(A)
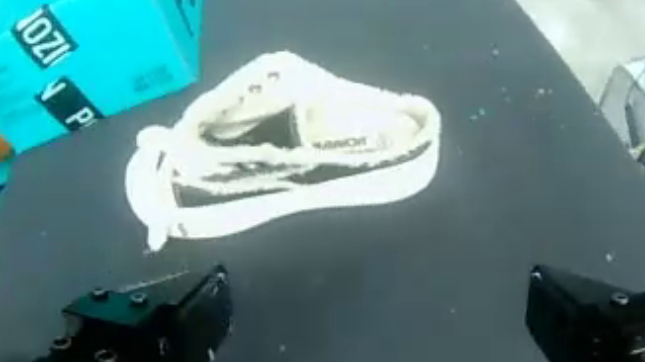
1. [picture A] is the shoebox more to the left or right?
left
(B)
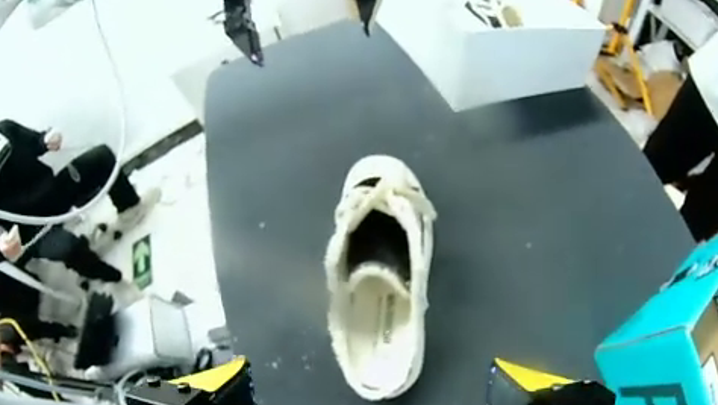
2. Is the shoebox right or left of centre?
right
